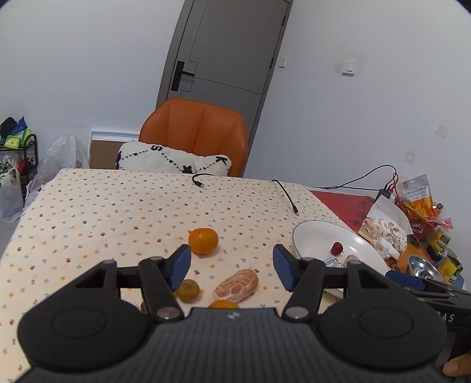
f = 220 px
Suppose a robot must pull the dark red fruit located at (337, 247), not push it, so it lines up with the image centre. Which side of the dark red fruit located at (337, 247) should the gripper hold, left or right?
Options: left | right
Answer:
left
With the origin at the large orange located at (203, 239) and x increasing to the left in the image, is the dark red fruit located at (337, 247)'s x coordinate negative or positive?
Options: positive | negative
Answer:
negative
